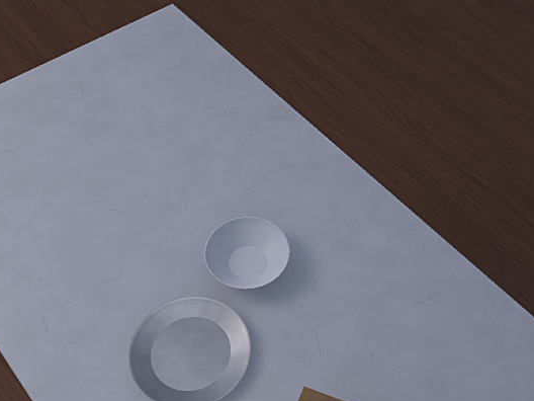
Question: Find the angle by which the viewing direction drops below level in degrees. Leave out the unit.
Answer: 53

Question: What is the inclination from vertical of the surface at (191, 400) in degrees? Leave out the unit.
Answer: 70

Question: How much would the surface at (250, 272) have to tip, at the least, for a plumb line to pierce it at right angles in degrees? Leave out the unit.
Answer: 1

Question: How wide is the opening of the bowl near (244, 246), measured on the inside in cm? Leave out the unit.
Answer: 11.2

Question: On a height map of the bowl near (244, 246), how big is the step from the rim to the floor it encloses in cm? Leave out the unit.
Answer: 2.9

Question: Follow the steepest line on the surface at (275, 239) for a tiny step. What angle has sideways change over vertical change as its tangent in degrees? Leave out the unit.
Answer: 44

